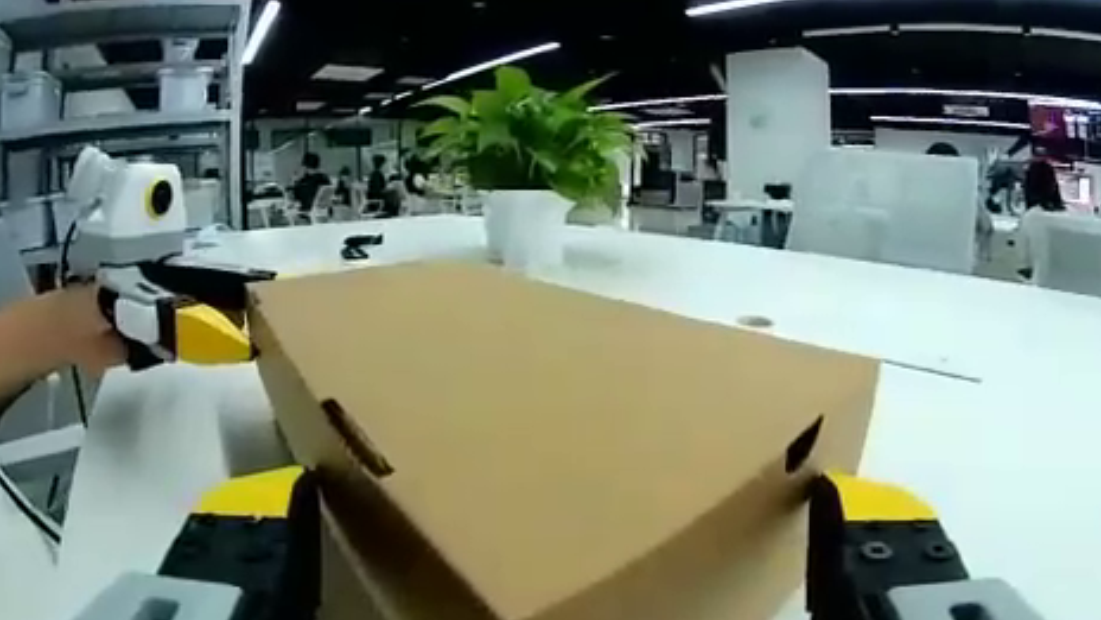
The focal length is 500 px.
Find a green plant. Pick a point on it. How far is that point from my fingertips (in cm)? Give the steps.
Where the fingertips would meet: at (585, 459), depth ≈ 12.8 cm
Green plant: at (518, 136), depth ≈ 77.7 cm
Forward = object depth - fingertip depth = 77.7 - 12.8 = 64.9 cm
Right of the fingertips ≈ -5.1 cm
Down from the fingertips ≈ -24.3 cm
Total distance = sqrt(forward^2 + right^2 + down^2) = sqrt(64.9^2 + (-5.1)^2 + (-24.3)^2) = 69.5 cm
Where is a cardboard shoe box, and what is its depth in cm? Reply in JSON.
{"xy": [565, 471], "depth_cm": 9.0}
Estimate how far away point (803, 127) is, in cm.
446.8
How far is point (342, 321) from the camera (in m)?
0.188
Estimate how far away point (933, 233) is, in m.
0.814
